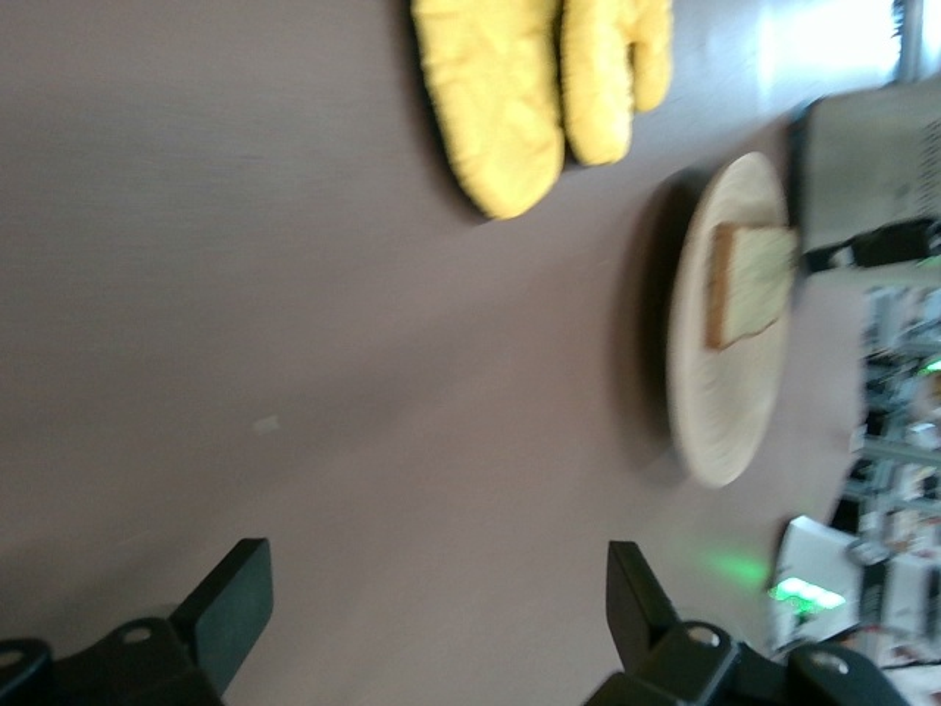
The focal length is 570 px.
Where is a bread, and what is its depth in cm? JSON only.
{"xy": [753, 256], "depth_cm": 51.0}
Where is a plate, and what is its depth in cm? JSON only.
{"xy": [721, 390], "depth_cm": 56.9}
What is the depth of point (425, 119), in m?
0.268
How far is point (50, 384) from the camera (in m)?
0.170
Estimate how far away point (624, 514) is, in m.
0.473
